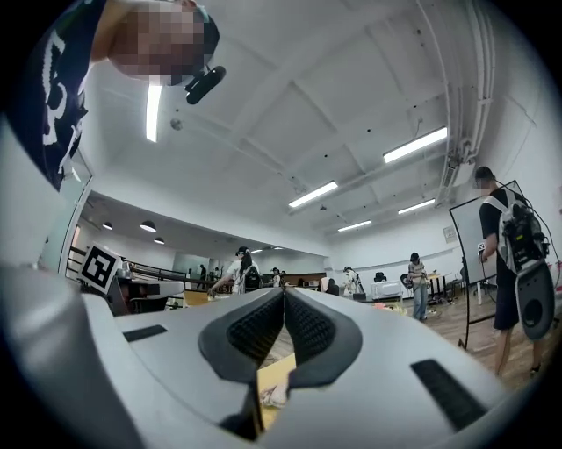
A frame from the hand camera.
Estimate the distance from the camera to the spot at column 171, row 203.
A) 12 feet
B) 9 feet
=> B
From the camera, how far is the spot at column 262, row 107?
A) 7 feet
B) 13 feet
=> A
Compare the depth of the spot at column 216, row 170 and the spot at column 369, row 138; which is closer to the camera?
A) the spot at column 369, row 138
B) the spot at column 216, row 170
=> A
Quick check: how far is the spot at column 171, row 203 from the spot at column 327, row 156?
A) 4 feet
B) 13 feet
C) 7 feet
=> B
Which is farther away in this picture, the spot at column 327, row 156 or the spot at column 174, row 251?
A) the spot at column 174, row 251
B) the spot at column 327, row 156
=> A
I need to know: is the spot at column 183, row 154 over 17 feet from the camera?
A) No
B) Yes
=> A
